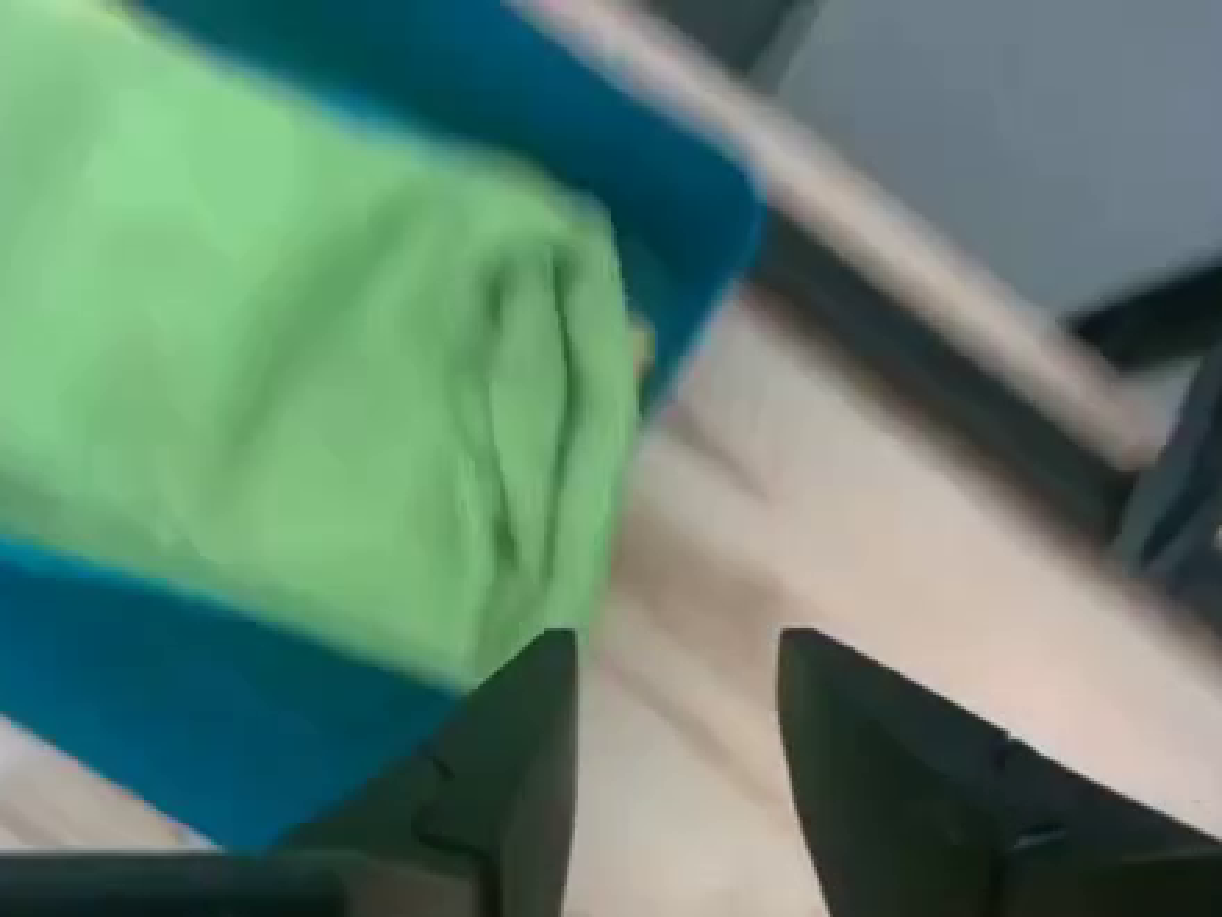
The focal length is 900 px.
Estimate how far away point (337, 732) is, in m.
0.25
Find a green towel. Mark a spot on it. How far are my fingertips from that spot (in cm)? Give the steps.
Where the fingertips would meet: at (679, 658), depth: about 10.9 cm
Green towel: at (209, 329), depth: about 19.1 cm
Ahead = object depth - fingertip depth = 19.1 - 10.9 = 8.2 cm
Right of the fingertips: about -9.2 cm
Down from the fingertips: about -5.6 cm
Distance = sqrt(ahead^2 + right^2 + down^2) = sqrt(8.2^2 + (-9.2)^2 + (-5.6)^2) = 13.5 cm
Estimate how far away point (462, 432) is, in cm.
20.0
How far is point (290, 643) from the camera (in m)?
0.25
